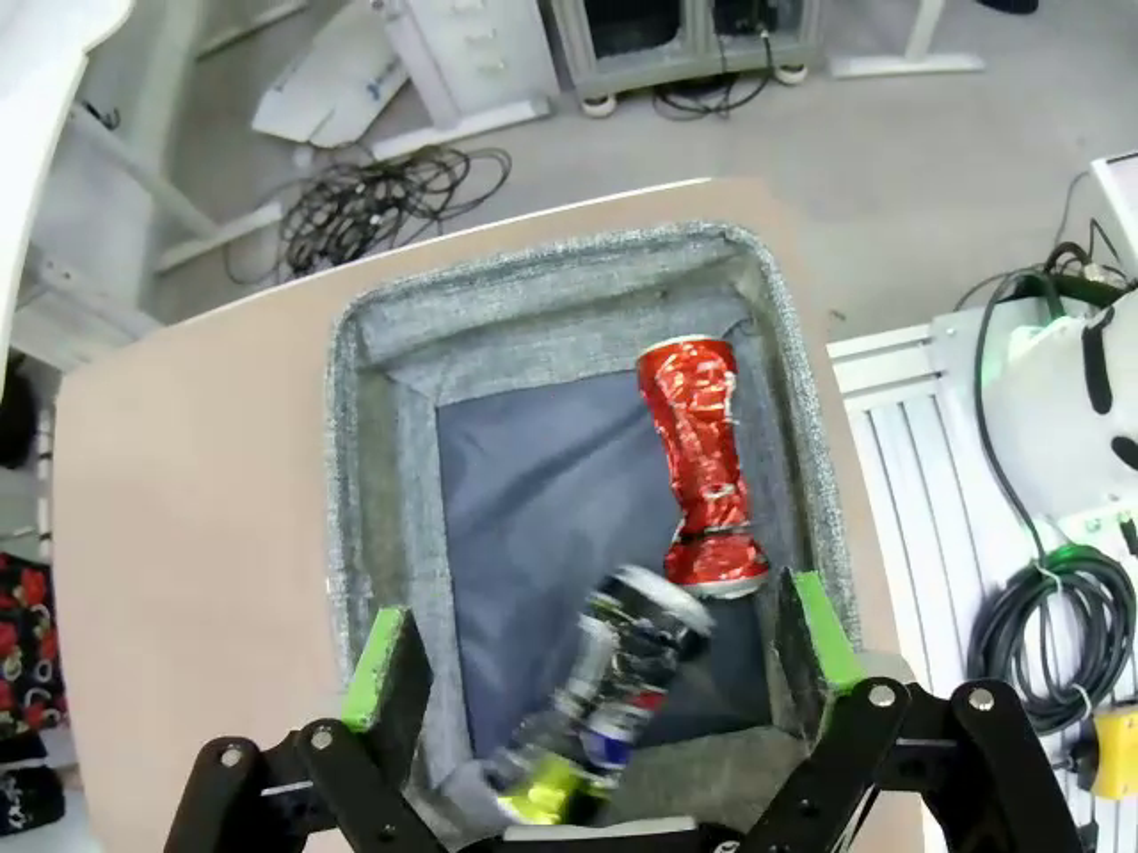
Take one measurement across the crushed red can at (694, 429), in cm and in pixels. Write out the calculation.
Physical size ~ 12.4 cm
Edge pixels: (681, 337), (720, 596)
Size in pixels = sqrt((720 - 681)**2 + (596 - 337)**2) = 262 px
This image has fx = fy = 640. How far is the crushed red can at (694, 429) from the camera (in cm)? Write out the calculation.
Depth = focal length * physical size / size in pixels = 640 * 12.4 / 262 = 30.3 cm
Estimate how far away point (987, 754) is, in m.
0.078
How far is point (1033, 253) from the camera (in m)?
1.163
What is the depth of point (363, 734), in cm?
10.7
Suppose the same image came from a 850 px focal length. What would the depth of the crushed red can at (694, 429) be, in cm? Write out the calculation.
Depth = focal length * physical size / size in pixels = 850 * 12.4 / 262 = 40.2 cm
